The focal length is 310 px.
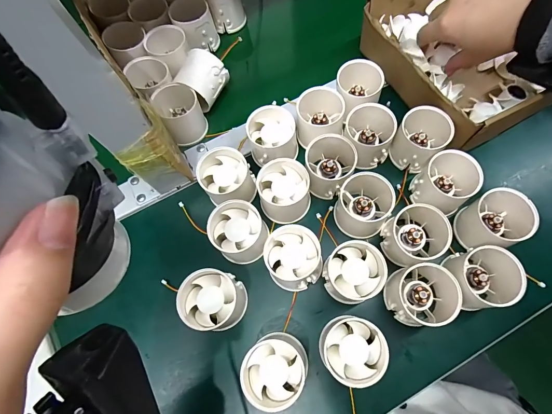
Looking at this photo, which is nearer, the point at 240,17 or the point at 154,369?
the point at 154,369

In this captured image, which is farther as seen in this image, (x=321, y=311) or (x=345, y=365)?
(x=321, y=311)

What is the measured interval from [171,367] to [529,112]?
1.585ft

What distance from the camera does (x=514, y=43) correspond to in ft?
0.869

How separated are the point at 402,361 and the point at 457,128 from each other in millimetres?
235

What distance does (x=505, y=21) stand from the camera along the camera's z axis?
0.259 metres

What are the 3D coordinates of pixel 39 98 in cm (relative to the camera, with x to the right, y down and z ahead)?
(-6.5, -3.0, 9.0)

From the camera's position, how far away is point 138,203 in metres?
0.366

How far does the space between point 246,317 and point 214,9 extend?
38.9cm

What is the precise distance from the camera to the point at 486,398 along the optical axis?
0.379m

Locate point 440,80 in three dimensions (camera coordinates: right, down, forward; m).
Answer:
(0.189, -0.146, 0.348)

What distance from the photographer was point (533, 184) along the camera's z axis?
13.19 inches

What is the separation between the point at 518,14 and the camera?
252 mm

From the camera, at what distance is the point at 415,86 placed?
33.3cm

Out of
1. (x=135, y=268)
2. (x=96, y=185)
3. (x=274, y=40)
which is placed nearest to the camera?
(x=96, y=185)

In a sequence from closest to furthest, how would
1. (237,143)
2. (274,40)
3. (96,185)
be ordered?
(96,185)
(237,143)
(274,40)

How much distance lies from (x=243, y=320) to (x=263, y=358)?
0.056 metres

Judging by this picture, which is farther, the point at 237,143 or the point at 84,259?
the point at 237,143

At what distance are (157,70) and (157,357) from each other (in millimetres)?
339

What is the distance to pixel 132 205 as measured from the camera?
360 mm

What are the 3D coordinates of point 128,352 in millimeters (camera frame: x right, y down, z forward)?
(-67, 66, 147)

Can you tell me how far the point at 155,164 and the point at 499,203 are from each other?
1.152 ft

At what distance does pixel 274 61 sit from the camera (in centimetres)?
188.8
